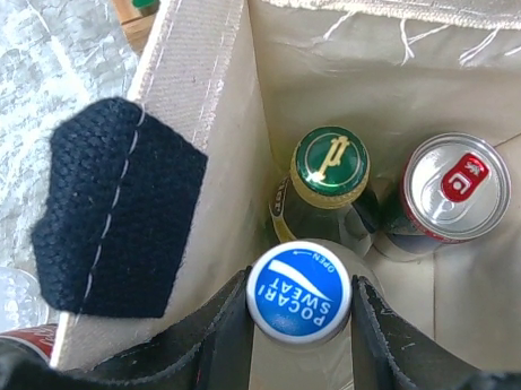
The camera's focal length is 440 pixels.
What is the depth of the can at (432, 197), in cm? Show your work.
Physical size ~ 4.8 cm
Edges: (401, 179), (489, 230)
Size in the image = sqrt((489 - 401)**2 + (230 - 179)**2) = 102 px
Distance = focal length * physical size / size in the image = 440 * 4.8 / 102 = 20.7 cm
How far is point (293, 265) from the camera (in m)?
0.122
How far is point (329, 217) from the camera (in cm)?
20.3
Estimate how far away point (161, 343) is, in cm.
8.7
